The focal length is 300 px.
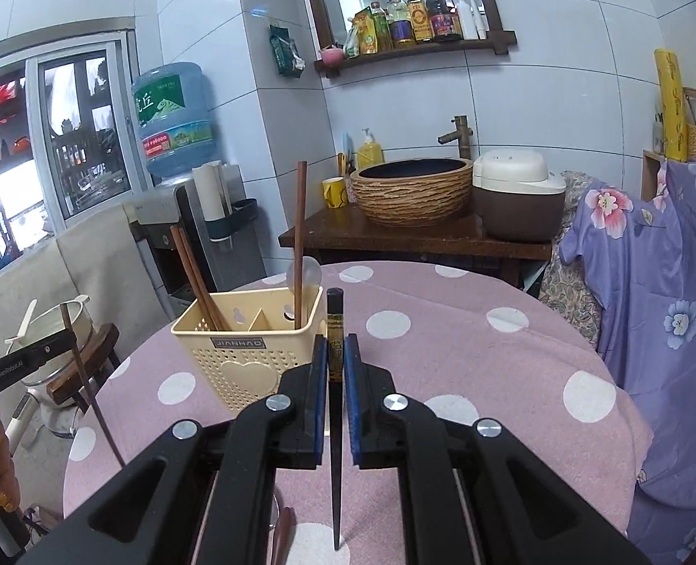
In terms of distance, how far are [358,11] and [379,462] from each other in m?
1.35

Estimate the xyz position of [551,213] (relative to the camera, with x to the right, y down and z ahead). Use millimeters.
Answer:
(453, -145, 550)

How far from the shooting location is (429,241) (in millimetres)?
735

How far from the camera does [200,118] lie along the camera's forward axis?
803mm

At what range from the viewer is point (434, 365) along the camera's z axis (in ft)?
1.23

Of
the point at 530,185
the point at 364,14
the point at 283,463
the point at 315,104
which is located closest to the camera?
the point at 283,463

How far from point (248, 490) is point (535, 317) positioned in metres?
0.47

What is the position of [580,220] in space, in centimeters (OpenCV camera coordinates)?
(55.8, -13.8, 55.8)

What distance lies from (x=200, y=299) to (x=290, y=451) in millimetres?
278

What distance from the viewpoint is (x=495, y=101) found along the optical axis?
83.8cm

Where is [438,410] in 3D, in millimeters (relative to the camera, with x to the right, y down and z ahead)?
(103, 146, 312)

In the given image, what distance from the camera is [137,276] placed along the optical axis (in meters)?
0.97

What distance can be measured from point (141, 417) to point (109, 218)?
0.87m

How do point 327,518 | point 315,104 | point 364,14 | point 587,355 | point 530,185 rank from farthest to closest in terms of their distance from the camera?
point 315,104, point 364,14, point 530,185, point 587,355, point 327,518

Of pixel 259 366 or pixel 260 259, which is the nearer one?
pixel 259 366

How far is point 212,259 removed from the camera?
3.024ft

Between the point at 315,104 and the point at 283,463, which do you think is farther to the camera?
the point at 315,104

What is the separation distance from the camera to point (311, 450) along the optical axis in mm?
63

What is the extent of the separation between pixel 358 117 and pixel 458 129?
0.42 metres

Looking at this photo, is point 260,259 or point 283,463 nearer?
point 283,463

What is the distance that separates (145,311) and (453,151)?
1.34m

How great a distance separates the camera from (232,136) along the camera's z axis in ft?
2.99

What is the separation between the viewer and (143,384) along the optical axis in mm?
405
